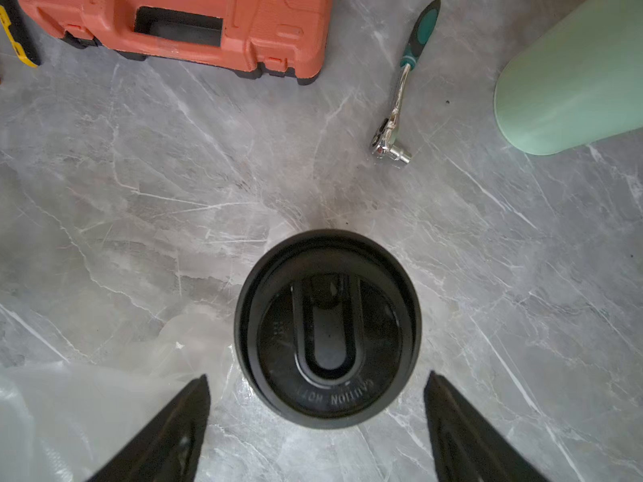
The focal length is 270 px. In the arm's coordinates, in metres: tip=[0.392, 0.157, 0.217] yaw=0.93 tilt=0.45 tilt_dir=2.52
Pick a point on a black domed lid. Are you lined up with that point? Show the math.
Black domed lid: at (326, 317)
Going straight down, the gripper lands at: (312, 367)
Offset right in the image ~ 0.006 m
Offset up in the image ~ 0.021 m
Image right, in the arm's axes = (cos(yaw), sin(yaw)) = (cos(0.93), sin(0.93)) = (0.598, 0.802)
Image up, in the arm's axes = (-sin(yaw), cos(yaw)) = (-0.802, 0.598)
Move = offset right * image right + offset up * image up = 0.006 * (0.598, 0.802) + 0.021 * (-0.802, 0.598) = (-0.013, 0.017) m
Target = tip + move = (0.392, 0.157) + (-0.013, 0.017) = (0.379, 0.174) m
Length of the move = sqrt((-0.013)**2 + 0.017**2) = 0.021 m
Lined up (within 0.02 m)? 0.021 >= 0.02, so no
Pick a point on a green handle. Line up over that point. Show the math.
Green handle: at (426, 22)
Going straight down, the gripper lands at: (312, 367)
Offset right in the image ~ 0.107 m
Offset up in the image ~ 0.247 m
Image right, in the arm's axes = (cos(yaw), sin(yaw)) = (cos(0.93), sin(0.93)) = (0.598, 0.802)
Image up, in the arm's axes = (-sin(yaw), cos(yaw)) = (-0.802, 0.598)
Move = offset right * image right + offset up * image up = 0.107 * (0.598, 0.802) + 0.247 * (-0.802, 0.598) = (-0.134, 0.234) m
Target = tip + move = (0.392, 0.157) + (-0.134, 0.234) = (0.258, 0.391) m
Length of the move = sqrt((-0.134)**2 + 0.234**2) = 0.270 m
Lined up to begin with (within 0.02 m)? 0.270 >= 0.02, so no
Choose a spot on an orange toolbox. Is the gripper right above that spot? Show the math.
Orange toolbox: at (252, 37)
Going straight down, the gripper lands at: (312, 367)
Offset right in the image ~ -0.054 m
Offset up in the image ~ 0.208 m
Image right, in the arm's axes = (cos(yaw), sin(yaw)) = (cos(0.93), sin(0.93)) = (0.598, 0.802)
Image up, in the arm's axes = (-sin(yaw), cos(yaw)) = (-0.802, 0.598)
Move = offset right * image right + offset up * image up = -0.054 * (0.598, 0.802) + 0.208 * (-0.802, 0.598) = (-0.199, 0.081) m
Target = tip + move = (0.392, 0.157) + (-0.199, 0.081) = (0.193, 0.238) m
Length of the move = sqrt((-0.199)**2 + 0.081**2) = 0.215 m
Lined up (within 0.02 m)? 0.215 >= 0.02, so no
